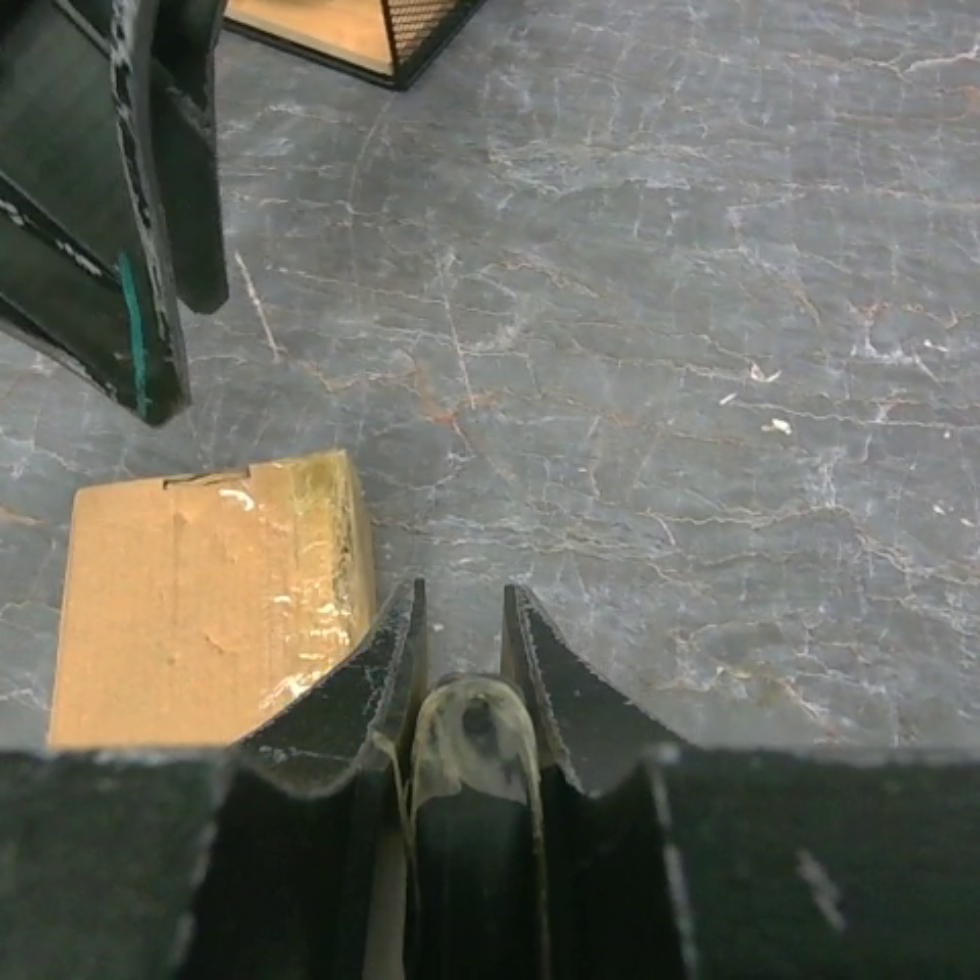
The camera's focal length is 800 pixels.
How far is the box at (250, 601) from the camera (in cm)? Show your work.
True size ≈ 9.9 cm
Edges: (60, 629), (373, 584)
Size in pixels = √((373 - 60)² + (629 - 584)²) = 316 px
Distance = focal length × true size / size in pixels = 800 × 9.9 / 316 = 25.1 cm
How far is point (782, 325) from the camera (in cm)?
33.5
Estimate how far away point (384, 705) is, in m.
0.10
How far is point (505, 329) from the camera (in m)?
0.34
